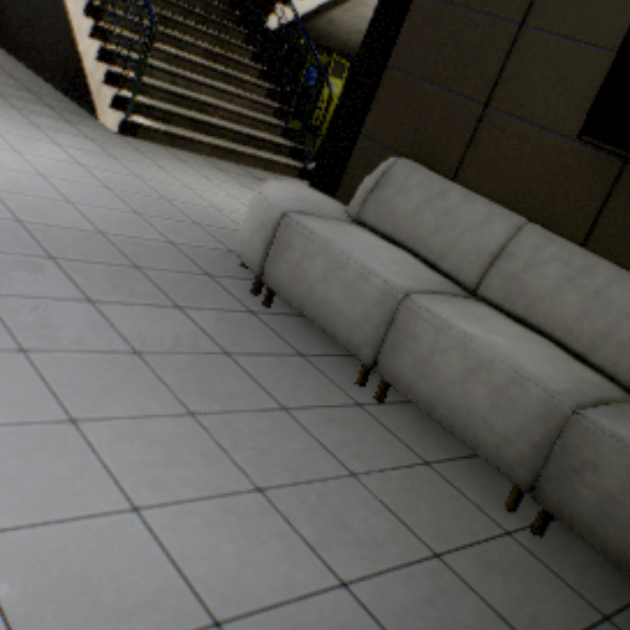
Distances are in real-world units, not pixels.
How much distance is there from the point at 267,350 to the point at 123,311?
29.6 inches

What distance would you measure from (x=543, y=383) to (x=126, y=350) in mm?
1845

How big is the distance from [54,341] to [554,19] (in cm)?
320

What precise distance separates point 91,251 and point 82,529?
242 cm

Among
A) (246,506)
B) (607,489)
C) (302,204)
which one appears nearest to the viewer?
(246,506)

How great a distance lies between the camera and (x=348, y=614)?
2277 millimetres

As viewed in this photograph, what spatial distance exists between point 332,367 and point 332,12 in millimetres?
8104

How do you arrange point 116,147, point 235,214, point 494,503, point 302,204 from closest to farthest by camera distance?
1. point 494,503
2. point 302,204
3. point 235,214
4. point 116,147

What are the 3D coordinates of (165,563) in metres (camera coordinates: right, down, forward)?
(-0.43, 0.73, 2.21)

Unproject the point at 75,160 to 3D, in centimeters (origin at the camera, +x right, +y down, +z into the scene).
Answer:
(-189, -123, 609)

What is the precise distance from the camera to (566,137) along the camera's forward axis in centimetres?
406

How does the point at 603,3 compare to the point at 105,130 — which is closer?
the point at 603,3

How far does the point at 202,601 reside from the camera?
212cm

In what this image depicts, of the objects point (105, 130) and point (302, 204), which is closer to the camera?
point (302, 204)

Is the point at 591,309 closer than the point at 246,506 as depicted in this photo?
No

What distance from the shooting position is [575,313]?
3690 mm

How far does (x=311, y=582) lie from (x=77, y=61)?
306 inches

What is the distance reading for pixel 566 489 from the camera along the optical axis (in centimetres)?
301

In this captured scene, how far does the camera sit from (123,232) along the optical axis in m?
4.88

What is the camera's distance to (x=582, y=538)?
2977 millimetres

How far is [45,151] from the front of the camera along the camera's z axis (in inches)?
236

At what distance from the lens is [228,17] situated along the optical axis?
10.4 meters

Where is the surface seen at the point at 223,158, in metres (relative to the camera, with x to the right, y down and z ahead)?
(-1.01, -1.79, 8.63)
